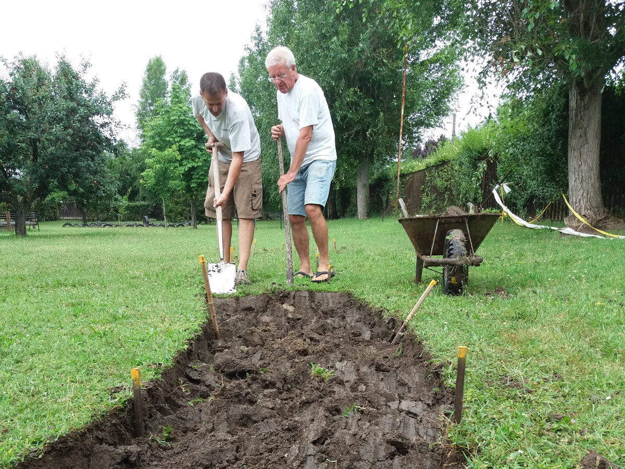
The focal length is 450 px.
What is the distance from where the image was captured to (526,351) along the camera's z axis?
253 cm

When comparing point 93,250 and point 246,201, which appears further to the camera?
point 93,250

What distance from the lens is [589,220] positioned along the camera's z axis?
8.29 m

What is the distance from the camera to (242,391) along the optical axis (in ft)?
7.96

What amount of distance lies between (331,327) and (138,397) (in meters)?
1.82

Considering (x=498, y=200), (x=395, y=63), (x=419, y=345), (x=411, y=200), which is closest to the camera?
(x=419, y=345)

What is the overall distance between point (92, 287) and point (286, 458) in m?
3.39

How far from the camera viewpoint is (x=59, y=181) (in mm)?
14758

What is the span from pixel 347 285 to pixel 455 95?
22.1 m

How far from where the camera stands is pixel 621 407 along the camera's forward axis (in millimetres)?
1907

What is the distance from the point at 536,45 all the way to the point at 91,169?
44.4 ft

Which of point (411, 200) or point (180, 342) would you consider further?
point (411, 200)

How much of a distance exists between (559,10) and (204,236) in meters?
10.8

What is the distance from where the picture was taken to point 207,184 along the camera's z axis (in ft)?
69.2

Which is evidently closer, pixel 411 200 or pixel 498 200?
pixel 498 200

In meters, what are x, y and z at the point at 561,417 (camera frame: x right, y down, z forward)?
(1.04, 0.76, 1.88)

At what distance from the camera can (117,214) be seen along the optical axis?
3481 centimetres

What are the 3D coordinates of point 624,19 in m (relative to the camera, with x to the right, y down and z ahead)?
(4.96, -3.41, 7.13)

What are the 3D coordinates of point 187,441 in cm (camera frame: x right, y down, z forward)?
(-56, 93, 202)

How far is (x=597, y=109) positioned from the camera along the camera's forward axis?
812cm

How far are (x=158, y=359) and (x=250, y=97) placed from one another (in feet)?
65.0

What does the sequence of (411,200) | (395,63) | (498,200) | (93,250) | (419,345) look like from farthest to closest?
(411,200) > (395,63) > (498,200) > (93,250) > (419,345)

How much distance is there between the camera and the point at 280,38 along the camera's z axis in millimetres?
17953
